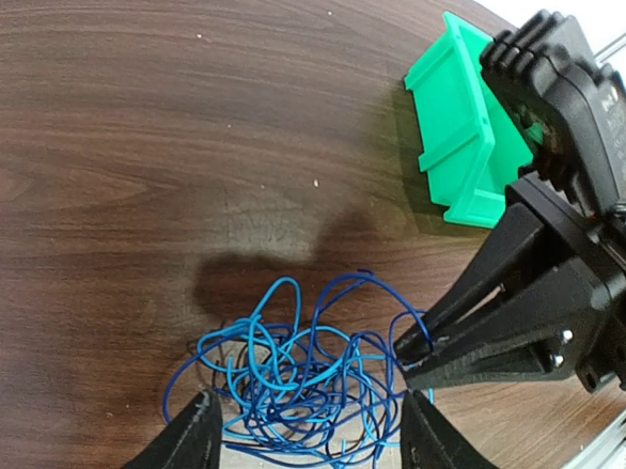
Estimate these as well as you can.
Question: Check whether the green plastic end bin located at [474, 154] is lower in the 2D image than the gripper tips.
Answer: no

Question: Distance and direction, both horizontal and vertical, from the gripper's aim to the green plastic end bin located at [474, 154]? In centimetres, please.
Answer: right: 11.3 cm, up: 3.6 cm

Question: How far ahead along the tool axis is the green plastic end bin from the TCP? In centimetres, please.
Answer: 16.5 cm

